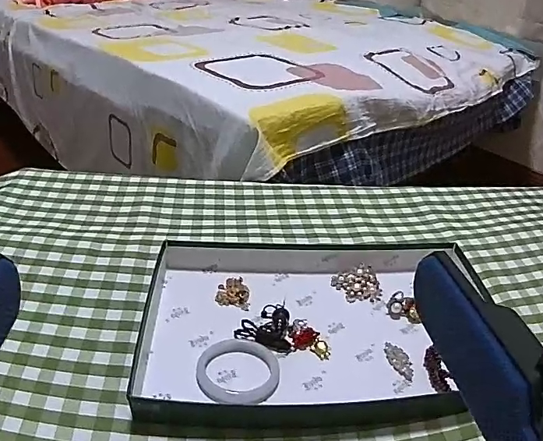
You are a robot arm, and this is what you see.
i need the depth for the surface at <363, 40>
1404 mm
The surface at <202, 110>: more than 400 mm from the lens or not?
yes
How far does the surface at <285, 203> lie from the point of view of this shot?
694 mm
